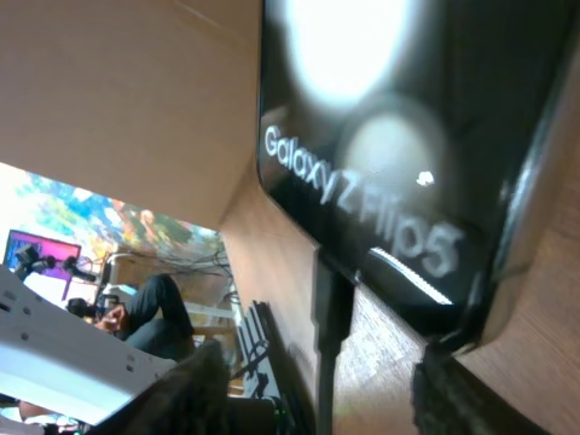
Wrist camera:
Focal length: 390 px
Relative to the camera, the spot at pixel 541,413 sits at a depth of 239 millimetres.
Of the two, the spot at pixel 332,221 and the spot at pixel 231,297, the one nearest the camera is the spot at pixel 332,221.
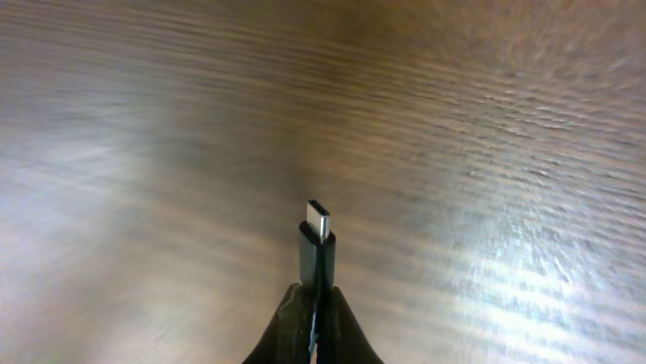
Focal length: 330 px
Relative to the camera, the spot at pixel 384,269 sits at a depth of 111 millimetres.
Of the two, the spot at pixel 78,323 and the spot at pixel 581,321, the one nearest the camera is the spot at pixel 581,321.
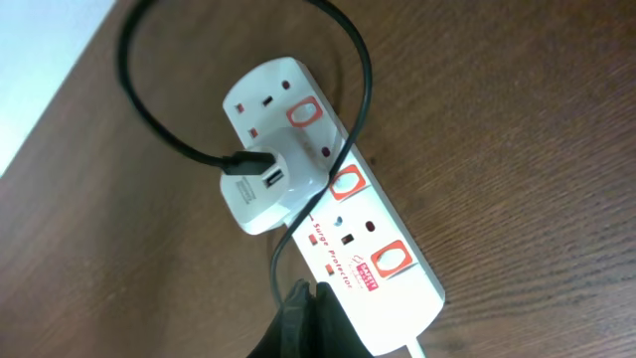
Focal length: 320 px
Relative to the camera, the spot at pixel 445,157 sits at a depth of 200 millimetres.
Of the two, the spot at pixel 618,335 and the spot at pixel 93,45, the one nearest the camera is the spot at pixel 618,335.
